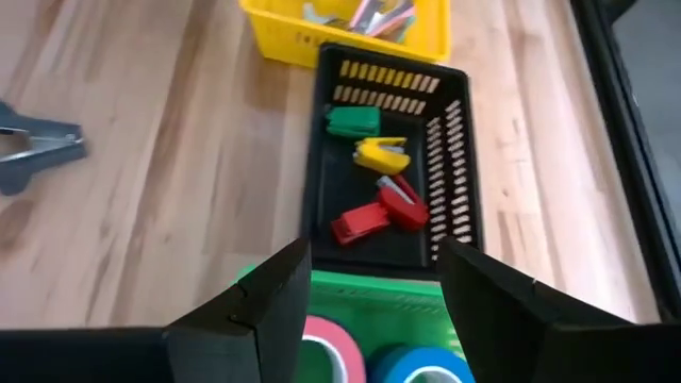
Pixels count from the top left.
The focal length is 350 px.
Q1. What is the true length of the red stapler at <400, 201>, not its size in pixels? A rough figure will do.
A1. approx. 5 centimetres

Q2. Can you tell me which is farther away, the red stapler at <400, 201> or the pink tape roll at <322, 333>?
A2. the red stapler

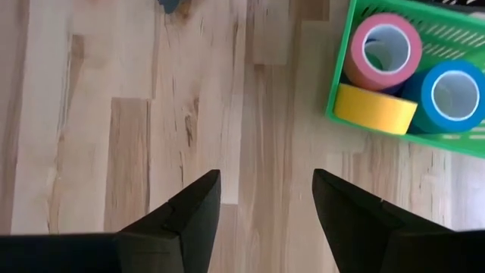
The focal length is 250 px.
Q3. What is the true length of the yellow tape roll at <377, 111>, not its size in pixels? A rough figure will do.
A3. approx. 5 centimetres

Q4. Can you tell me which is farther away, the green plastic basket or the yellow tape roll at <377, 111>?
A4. the green plastic basket

